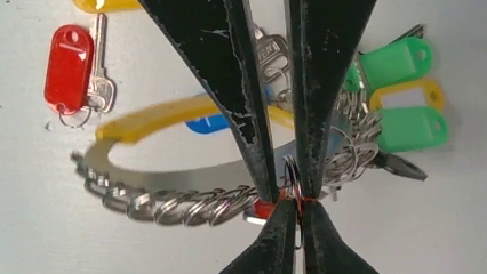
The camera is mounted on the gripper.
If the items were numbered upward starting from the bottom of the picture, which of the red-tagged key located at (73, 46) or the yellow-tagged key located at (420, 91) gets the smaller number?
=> The yellow-tagged key.
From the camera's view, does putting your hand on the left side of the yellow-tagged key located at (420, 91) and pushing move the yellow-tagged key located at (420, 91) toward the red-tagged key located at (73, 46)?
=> No.
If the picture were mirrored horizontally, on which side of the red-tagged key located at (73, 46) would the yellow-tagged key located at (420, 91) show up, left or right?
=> Left.
